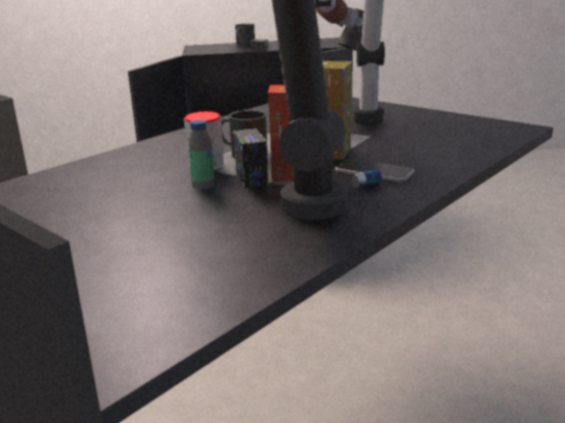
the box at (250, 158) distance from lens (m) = 1.118
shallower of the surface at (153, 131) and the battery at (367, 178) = battery at (367, 178)
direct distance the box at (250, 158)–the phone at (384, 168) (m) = 0.274
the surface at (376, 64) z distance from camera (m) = 1.472
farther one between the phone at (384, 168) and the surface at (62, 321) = phone at (384, 168)
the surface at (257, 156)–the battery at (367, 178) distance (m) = 0.210
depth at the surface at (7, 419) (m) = 0.742
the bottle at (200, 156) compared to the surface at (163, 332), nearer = surface at (163, 332)
